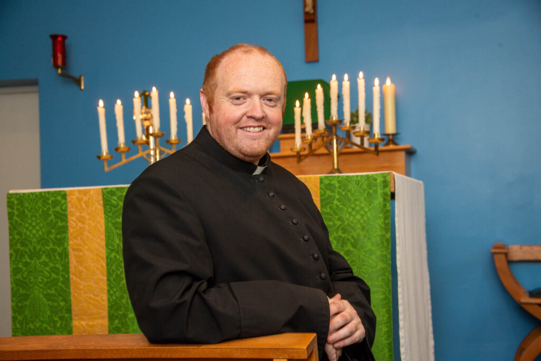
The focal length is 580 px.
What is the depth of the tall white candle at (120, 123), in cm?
266.2
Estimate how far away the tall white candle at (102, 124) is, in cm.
264.6
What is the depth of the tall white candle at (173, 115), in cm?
263.9
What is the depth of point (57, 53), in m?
4.008
